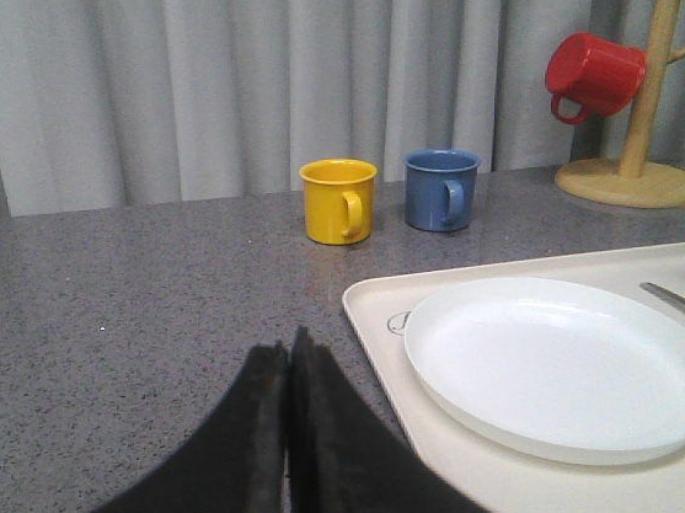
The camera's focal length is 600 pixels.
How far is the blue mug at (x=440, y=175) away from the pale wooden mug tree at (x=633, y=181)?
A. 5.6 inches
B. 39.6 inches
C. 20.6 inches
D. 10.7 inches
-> D
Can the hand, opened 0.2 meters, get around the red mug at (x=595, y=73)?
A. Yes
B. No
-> A
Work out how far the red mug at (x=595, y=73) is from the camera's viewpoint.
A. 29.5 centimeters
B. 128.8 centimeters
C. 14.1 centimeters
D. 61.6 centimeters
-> D
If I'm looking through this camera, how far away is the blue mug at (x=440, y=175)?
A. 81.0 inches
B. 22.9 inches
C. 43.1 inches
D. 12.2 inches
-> B
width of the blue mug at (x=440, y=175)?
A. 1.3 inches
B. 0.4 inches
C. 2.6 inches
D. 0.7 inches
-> C
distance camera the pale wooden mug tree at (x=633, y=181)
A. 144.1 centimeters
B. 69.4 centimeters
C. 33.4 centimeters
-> B
